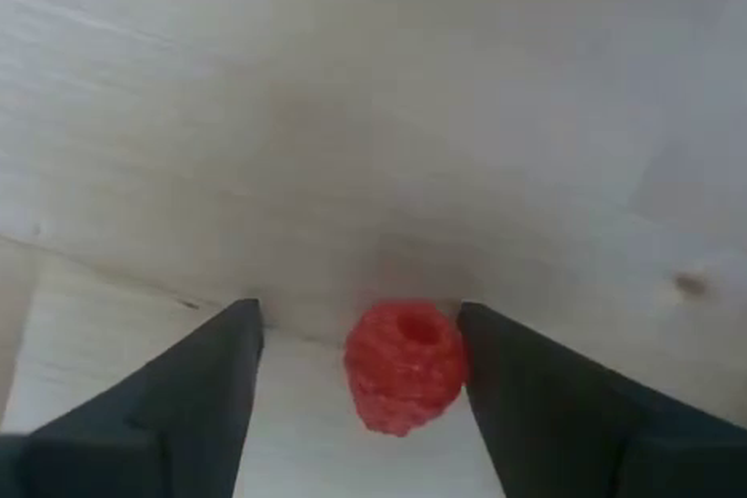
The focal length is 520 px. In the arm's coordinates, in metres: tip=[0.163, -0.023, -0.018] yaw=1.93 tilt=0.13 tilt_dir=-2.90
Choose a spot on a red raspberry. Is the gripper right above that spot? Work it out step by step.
Red raspberry: pixel (407, 369)
Where the gripper would land: (370, 325)
Gap right in the image ≈ 0.004 m
Gap up in the image ≈ 0.000 m
Image right, in the arm's axes = (cos(yaw), sin(yaw)) = (cos(1.93), sin(1.93)) = (-0.352, 0.936)
Image up, in the arm's axes = (-sin(yaw), cos(yaw)) = (-0.936, -0.352)
Move = gap right × image right + gap up × image up = 0.004 × (-0.352, 0.936) + 0.000 × (-0.936, -0.352) = (-0.001, 0.004) m
New position = tip + move = (0.163, -0.023) + (-0.001, 0.004) = (0.162, -0.019) m
Distance to move = √((-0.001)² + 0.004²) = 0.004 m
Lined up (within 0.02 m)? 0.004 < 0.02, so yes
